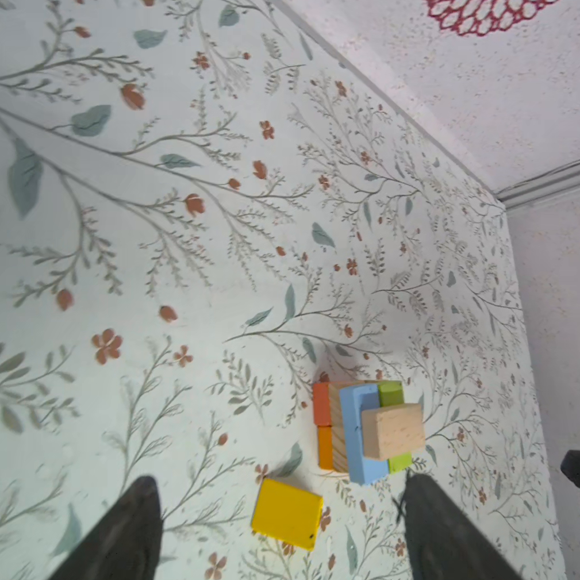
Input: Planning a pinch grasp on the yellow block at pixel (287, 509): how wide is it, in centimetres?
Output: Around 4.1 cm
Input: Determine the distance from the light blue block at pixel (360, 399) to the plain tan block at pixel (394, 434). In centimetres, please.
Output: Around 3.2 cm
